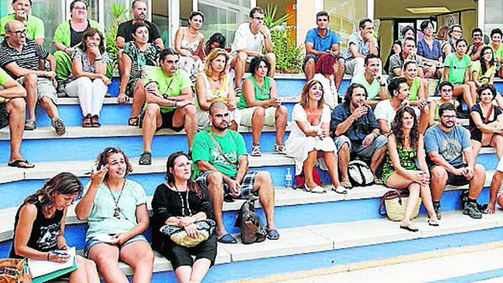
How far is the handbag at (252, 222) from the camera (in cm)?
453.9
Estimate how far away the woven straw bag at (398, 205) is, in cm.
535.9
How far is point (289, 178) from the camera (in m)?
5.574
